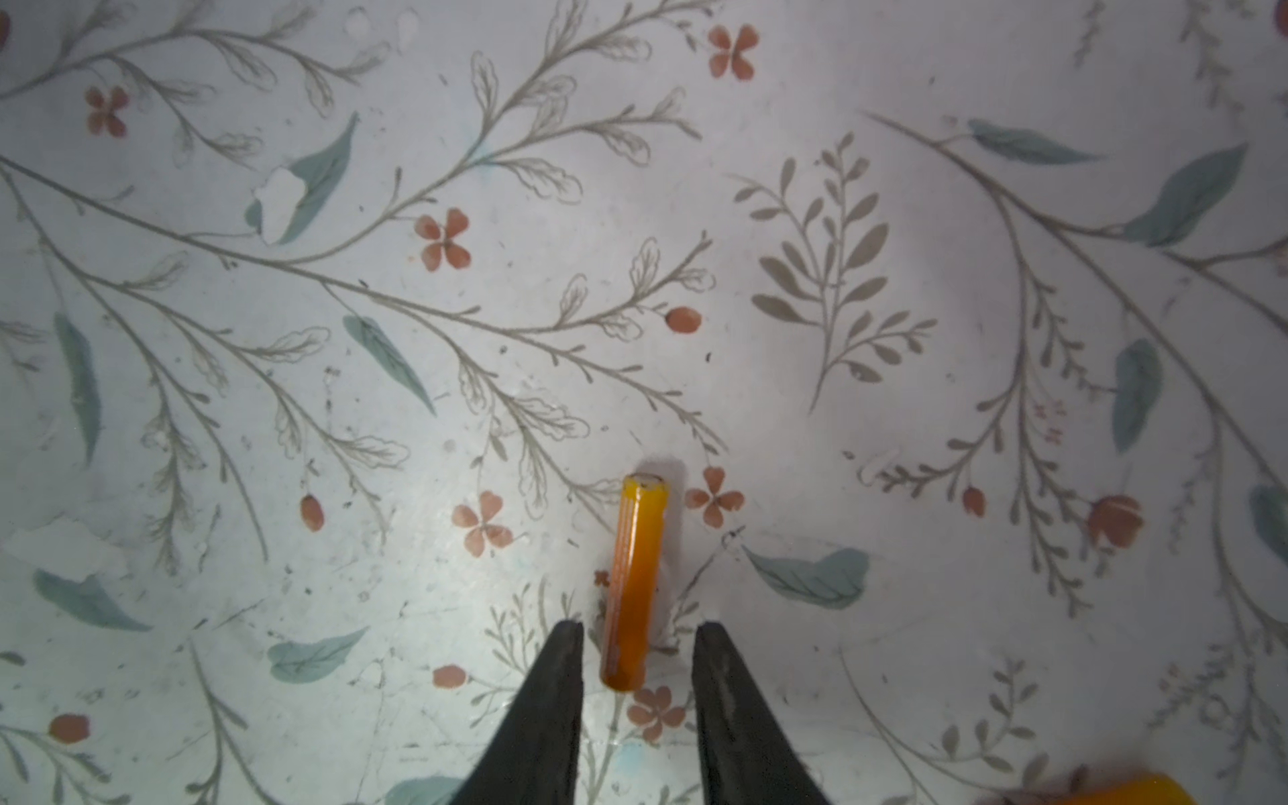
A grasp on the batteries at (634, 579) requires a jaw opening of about 1.1 centimetres.
